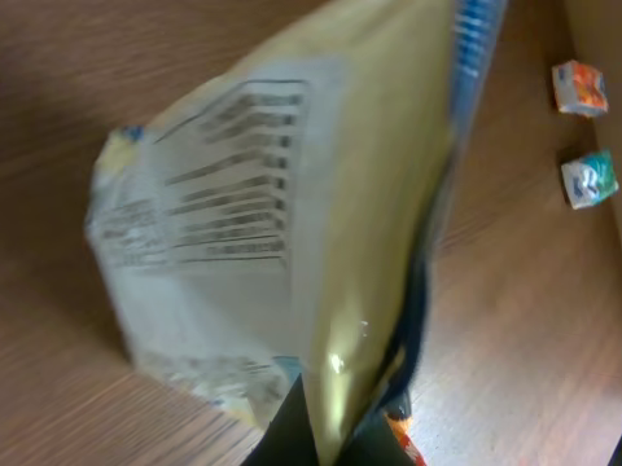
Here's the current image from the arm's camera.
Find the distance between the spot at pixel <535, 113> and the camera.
Looks like 0.447 m.
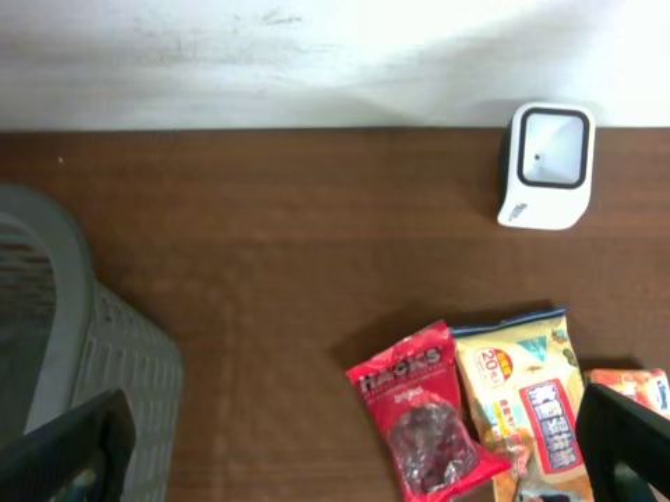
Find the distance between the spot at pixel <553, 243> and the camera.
Looks like 0.529 m.
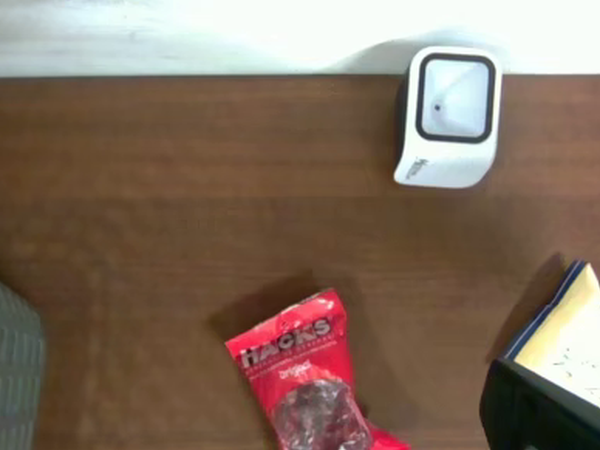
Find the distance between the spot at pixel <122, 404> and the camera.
Looks like 0.465 m.
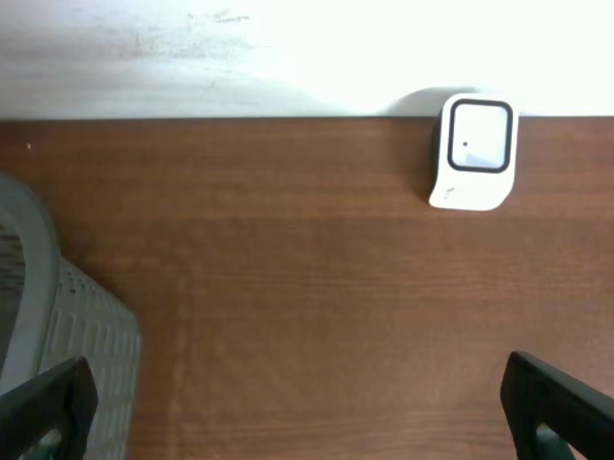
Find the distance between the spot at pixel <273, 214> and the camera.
Looks like 0.549 m.
